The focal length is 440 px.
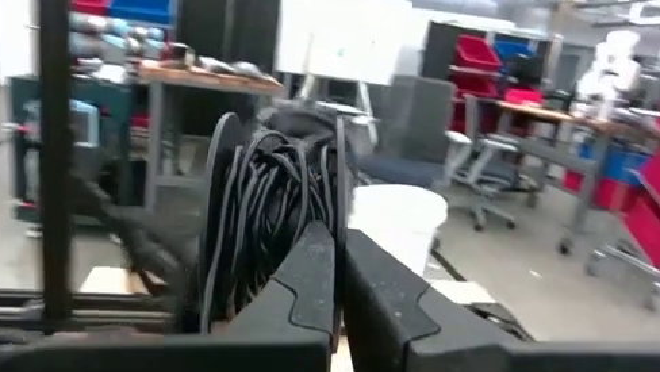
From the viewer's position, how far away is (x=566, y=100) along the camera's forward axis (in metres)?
3.863

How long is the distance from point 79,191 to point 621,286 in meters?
3.342

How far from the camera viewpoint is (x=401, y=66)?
5.004 metres

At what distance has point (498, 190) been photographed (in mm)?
3731

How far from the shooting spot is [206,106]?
324.7 cm

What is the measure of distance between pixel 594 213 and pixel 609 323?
1.246m

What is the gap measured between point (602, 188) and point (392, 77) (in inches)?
66.44

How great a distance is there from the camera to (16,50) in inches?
188.61

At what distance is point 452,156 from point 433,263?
0.809 meters

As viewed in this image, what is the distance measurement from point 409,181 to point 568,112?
5.553ft

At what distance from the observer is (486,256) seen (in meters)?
3.125

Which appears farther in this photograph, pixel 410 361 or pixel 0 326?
pixel 0 326

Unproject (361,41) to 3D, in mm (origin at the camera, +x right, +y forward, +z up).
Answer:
(354, 4976, 1658)

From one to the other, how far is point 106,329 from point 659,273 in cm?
311.6

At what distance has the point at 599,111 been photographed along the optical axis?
10.383ft

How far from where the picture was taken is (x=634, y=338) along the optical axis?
238.8 centimetres

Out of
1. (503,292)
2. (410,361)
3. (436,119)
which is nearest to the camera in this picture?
(410,361)

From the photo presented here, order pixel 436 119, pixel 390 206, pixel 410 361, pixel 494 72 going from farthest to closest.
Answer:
pixel 494 72 > pixel 436 119 > pixel 390 206 > pixel 410 361

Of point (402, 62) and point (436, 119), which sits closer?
point (436, 119)

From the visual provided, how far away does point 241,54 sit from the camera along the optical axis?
3.969m

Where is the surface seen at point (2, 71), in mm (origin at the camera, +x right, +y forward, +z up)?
(-3976, 4899, 1391)

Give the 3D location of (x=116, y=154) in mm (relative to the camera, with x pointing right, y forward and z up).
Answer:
(-1184, 2326, 173)
